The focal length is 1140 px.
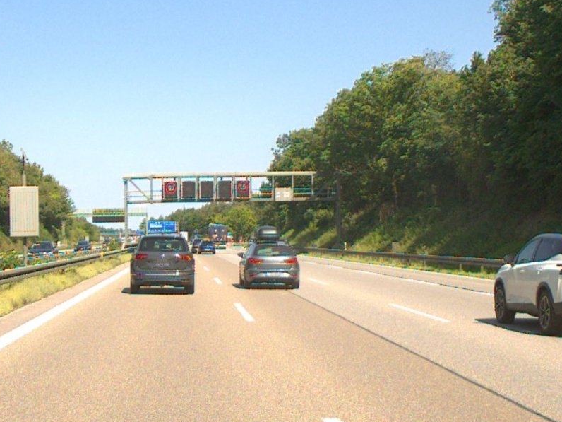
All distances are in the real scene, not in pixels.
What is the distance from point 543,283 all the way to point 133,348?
7.42 m

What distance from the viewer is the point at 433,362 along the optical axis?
1447 cm

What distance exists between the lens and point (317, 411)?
10339 millimetres

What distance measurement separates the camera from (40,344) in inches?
635

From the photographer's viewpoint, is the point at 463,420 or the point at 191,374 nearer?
the point at 463,420

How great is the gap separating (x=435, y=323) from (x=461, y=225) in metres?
55.0

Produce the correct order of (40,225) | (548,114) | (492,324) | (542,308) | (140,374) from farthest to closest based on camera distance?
(548,114)
(40,225)
(492,324)
(542,308)
(140,374)

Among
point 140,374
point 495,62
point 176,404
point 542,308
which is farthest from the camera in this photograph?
point 495,62

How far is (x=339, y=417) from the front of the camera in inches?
390

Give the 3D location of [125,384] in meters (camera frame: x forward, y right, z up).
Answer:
(11.99, -1.65, -1.75)

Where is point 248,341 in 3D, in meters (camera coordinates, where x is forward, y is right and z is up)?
(17.32, -0.50, -1.89)

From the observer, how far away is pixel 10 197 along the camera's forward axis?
39360 millimetres

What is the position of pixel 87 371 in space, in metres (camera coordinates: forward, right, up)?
(13.18, -2.27, -1.79)

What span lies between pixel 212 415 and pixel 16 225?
101 feet

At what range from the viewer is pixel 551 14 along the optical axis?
57449 mm

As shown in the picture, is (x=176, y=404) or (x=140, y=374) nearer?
(x=176, y=404)

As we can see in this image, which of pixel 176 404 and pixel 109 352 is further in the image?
pixel 109 352

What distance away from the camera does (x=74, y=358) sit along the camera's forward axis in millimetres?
14554

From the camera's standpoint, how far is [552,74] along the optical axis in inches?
2274

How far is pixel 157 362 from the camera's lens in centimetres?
1417

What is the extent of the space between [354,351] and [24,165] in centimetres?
2632

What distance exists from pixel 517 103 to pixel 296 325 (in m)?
49.0

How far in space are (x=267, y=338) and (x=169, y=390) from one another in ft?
20.4
